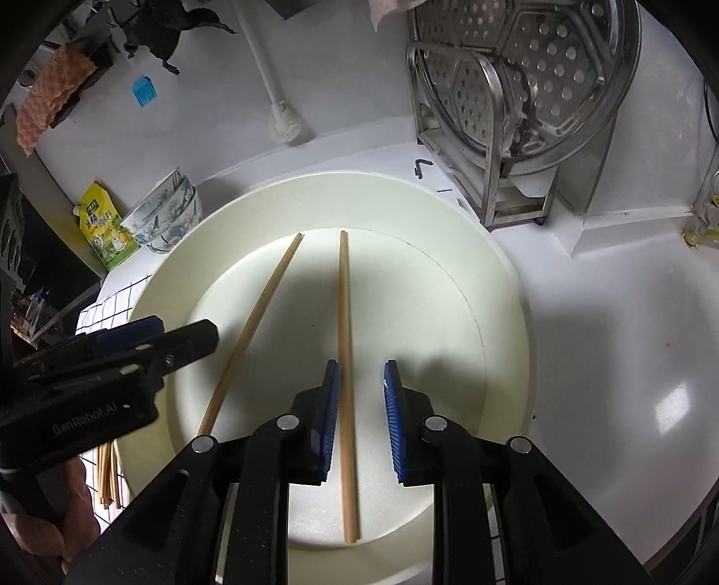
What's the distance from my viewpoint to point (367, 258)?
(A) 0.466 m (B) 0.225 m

(B) 0.225 m

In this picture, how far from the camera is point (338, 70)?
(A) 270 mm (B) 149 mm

(A) 270 mm

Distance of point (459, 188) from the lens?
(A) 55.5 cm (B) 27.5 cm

(B) 27.5 cm

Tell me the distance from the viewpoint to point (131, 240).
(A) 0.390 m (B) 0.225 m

(A) 0.390 m

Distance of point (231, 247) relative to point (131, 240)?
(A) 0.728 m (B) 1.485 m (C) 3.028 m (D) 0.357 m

(D) 0.357 m

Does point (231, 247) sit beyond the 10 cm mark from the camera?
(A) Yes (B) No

(A) Yes

